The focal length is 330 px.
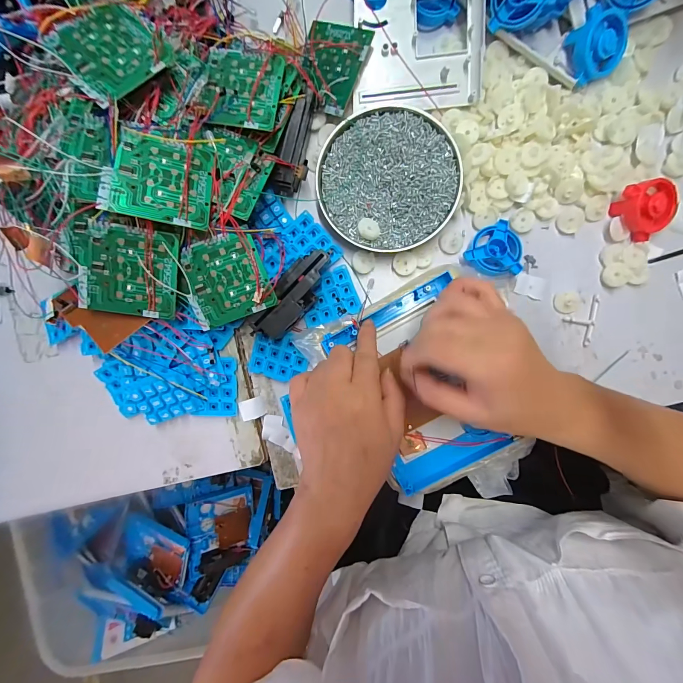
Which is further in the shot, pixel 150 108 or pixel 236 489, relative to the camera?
pixel 236 489

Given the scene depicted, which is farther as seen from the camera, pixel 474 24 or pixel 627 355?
pixel 627 355

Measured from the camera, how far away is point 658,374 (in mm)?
331

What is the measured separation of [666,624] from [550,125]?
391mm

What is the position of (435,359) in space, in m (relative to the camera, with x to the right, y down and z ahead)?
(0.064, 0.012, 0.224)

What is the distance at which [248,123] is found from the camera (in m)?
0.28

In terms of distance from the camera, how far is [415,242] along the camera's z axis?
0.33 m

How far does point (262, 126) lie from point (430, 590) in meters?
0.40

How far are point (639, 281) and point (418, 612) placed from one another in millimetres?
361

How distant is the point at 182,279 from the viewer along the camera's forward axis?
28.7 centimetres

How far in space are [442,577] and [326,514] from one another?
0.10 metres

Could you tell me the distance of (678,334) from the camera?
326 millimetres

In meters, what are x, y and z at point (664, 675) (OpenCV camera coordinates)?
(0.166, 0.171, 0.168)

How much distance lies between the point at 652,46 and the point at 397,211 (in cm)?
29.1

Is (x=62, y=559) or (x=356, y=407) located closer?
(x=356, y=407)

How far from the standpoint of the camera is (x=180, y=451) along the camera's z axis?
350 mm

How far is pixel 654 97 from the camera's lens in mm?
317

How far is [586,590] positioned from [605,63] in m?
0.44

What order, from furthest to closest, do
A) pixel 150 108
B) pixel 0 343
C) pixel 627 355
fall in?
pixel 0 343, pixel 627 355, pixel 150 108

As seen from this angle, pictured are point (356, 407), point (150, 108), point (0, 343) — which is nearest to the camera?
point (356, 407)

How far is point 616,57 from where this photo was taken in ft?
1.01

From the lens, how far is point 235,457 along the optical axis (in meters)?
0.34

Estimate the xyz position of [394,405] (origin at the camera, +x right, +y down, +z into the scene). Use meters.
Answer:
(0.044, 0.053, 0.275)
